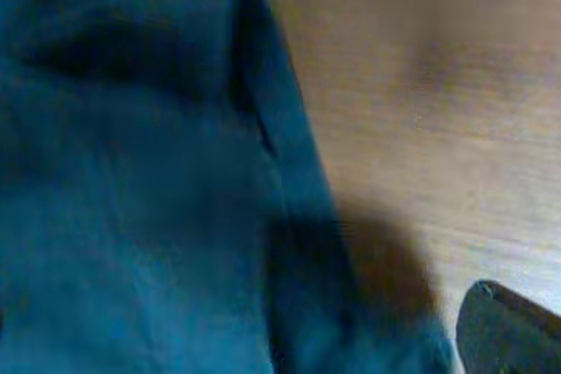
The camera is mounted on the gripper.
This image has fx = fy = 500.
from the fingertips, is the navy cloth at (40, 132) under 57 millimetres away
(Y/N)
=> N.
